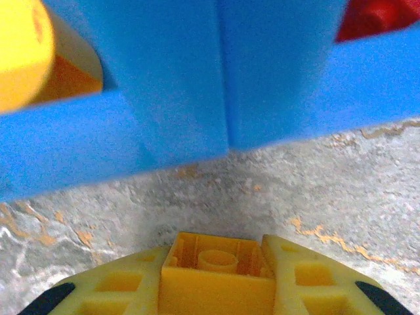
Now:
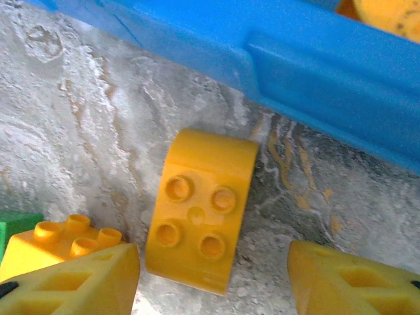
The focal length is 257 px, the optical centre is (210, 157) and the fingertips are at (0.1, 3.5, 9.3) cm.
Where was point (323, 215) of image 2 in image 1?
[70, 236]
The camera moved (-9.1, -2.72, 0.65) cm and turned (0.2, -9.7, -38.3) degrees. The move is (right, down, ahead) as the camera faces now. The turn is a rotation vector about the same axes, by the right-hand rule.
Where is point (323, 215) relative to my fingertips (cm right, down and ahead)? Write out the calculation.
Same point in image 1: (70, 236)
Lens distortion: small
Corrected for the turn = (70, 236) rotated by (-0.2, 9.7, 38.3) degrees = (103, 148)
Parallax in x = 103 - 323 = -220 px
Pixels from centre = 103 - 210 = -107 px
Depth = (focal length * move right - pixels from centre * move ahead) / parallax = (257 * (-9.1) - (-107) * 0.65) / (-220) = (-2338.7 - (-69.55)) / (-220) = -2269.15 / (-220) = 10.3 cm
Right of the camera = (x - centre x) * depth / focal length = (323 - 210) * 10.3 / 257 = 4.5 cm
Down from the camera = (y - centre y) * depth / focal length = (215 - 157) * 10.3 / 257 = 2.3 cm
From the fingertips = (right, down, depth) - fingertips = (4.5, 2.3, 10.3) - (0.1, 3.5, 9.3) = (4.4, -1.2, 1.0) cm
Would closing now pinch that exact spot? maybe
